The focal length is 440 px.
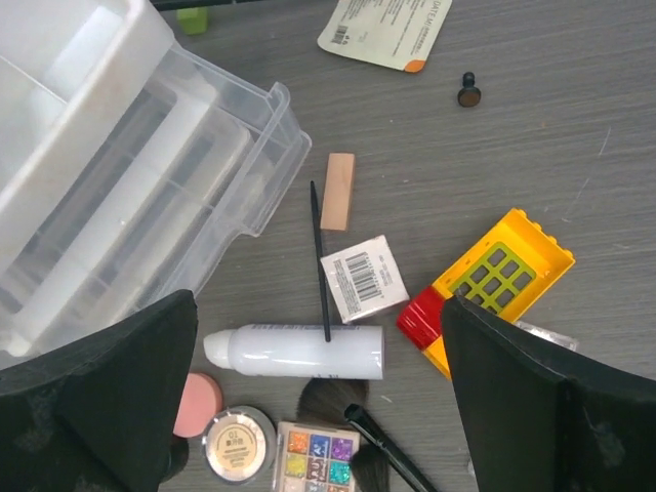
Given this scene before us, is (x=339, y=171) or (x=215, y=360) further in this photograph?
(x=339, y=171)

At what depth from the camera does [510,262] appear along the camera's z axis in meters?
0.384

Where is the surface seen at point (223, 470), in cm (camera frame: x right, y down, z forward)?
(-8.7, 18.8, 36.5)

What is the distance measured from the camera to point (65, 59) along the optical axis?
25.2 cm

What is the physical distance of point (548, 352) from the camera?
93mm

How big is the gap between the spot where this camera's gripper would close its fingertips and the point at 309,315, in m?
0.262

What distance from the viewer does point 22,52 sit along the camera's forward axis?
244mm

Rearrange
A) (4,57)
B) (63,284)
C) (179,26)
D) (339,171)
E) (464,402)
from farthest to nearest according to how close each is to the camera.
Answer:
(179,26) > (339,171) > (63,284) > (4,57) > (464,402)

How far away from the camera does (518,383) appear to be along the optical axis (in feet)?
0.298

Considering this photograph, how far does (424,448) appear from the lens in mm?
366

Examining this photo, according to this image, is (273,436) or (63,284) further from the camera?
(273,436)

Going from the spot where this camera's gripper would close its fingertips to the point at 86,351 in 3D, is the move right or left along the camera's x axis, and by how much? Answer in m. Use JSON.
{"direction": "left", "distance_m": 0.047}

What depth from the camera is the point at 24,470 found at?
0.212 feet

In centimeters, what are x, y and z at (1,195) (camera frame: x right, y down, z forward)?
(-17.3, -2.7, 23.2)

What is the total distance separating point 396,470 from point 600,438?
34.1cm

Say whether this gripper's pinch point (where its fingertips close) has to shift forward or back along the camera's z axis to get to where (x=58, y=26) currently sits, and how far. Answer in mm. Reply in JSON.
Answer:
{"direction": "forward", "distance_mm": 100}

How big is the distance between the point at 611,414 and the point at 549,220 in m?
0.364

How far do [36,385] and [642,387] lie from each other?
0.098 meters

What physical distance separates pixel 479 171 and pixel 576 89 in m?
0.118

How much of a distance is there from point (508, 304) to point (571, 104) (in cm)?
19.7

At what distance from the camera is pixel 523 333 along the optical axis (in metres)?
0.104

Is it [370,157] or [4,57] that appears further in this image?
[370,157]

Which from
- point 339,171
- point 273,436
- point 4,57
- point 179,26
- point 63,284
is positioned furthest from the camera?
point 179,26

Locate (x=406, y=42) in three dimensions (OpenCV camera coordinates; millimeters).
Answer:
(78, -203, 443)

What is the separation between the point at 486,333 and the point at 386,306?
24.3cm

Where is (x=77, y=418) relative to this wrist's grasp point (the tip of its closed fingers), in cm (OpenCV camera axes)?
(-4.1, 1.1, -7.1)

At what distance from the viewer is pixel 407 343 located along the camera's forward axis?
1.269 ft
